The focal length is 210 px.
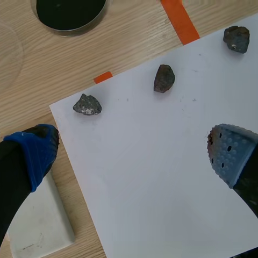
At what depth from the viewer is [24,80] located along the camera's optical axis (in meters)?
0.231

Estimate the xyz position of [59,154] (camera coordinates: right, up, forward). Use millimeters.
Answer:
(-74, -27, 219)

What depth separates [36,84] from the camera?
0.230 metres

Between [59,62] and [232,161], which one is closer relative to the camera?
[232,161]

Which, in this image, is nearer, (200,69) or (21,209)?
(21,209)

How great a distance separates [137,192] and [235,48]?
175 millimetres

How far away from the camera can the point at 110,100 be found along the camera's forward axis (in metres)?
0.225

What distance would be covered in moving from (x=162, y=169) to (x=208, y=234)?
0.247ft

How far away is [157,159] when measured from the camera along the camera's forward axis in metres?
0.215

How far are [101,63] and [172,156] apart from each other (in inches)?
4.89

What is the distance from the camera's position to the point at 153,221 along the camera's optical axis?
8.16 inches

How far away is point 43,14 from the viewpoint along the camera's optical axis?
0.780 feet

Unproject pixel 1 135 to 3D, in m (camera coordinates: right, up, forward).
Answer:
(-0.141, -0.007, 0.224)

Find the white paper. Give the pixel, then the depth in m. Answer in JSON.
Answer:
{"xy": [156, 188], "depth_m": 0.211}

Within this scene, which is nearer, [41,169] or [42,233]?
[41,169]

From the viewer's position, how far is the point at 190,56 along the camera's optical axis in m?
0.228

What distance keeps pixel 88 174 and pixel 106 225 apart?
53 millimetres

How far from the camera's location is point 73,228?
8.19 inches
